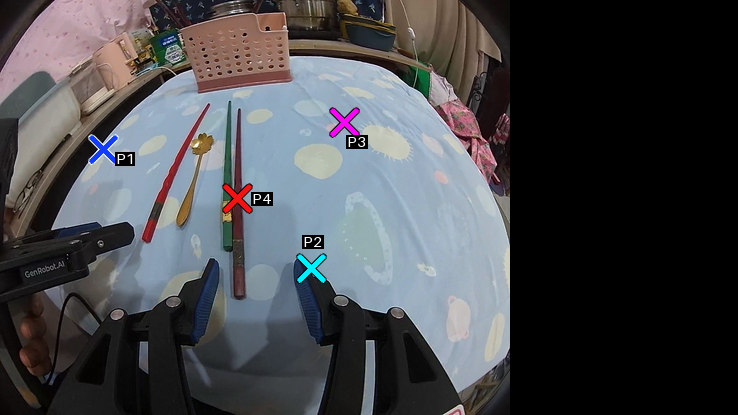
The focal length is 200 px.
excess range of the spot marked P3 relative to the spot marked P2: 0.078 m
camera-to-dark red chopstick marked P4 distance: 0.158 m
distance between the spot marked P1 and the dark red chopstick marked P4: 0.339 m
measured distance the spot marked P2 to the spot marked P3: 0.177 m
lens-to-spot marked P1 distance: 0.290 m
